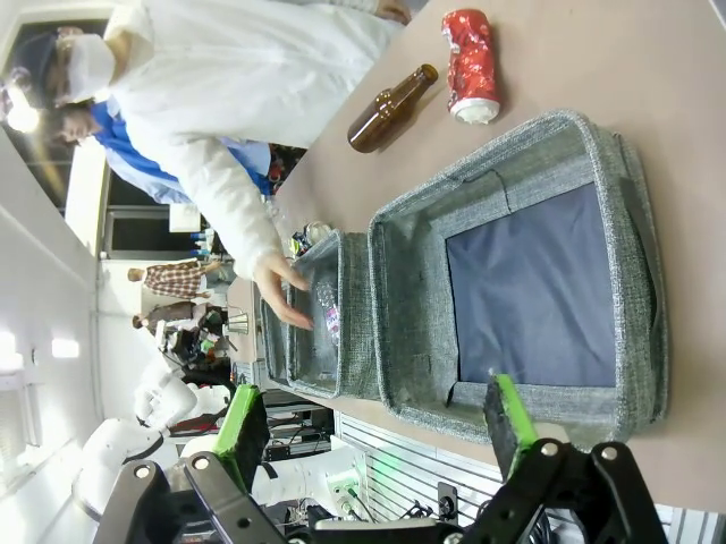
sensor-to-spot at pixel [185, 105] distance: 696 mm.
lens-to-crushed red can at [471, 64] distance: 370 mm.
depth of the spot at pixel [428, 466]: 744 mm.
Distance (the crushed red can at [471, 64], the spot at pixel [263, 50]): 458 mm.
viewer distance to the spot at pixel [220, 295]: 5395 mm.
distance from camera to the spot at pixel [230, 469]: 102 mm.
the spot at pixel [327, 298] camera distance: 754 mm.
